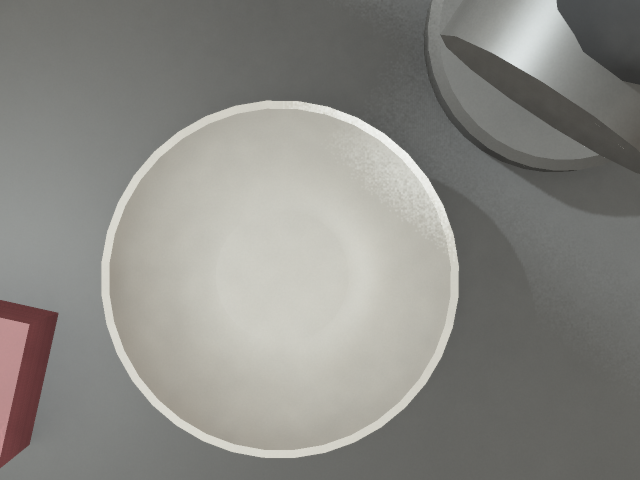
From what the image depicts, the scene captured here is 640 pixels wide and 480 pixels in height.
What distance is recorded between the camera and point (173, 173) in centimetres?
65.4

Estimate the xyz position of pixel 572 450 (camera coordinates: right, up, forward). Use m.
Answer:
(0.101, -0.084, 0.680)

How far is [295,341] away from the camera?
0.675 metres

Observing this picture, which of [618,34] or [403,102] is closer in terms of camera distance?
[618,34]

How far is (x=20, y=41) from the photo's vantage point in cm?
67.7

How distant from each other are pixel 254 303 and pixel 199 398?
45 mm

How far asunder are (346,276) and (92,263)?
10.1 cm

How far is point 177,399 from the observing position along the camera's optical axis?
2.130 ft

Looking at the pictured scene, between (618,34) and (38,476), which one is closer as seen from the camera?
(618,34)

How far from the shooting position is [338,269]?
67.5cm

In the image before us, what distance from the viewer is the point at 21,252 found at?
679 mm

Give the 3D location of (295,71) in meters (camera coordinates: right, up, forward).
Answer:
(-0.010, 0.067, 0.677)

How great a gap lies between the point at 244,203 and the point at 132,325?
67mm

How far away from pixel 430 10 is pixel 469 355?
13.8 centimetres

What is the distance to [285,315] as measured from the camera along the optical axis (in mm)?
675

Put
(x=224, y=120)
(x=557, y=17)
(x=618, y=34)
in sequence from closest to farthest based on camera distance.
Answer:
(x=618, y=34), (x=557, y=17), (x=224, y=120)

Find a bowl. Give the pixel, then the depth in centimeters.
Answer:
(280,279), 67.5 centimeters

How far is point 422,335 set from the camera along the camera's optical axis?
0.653m
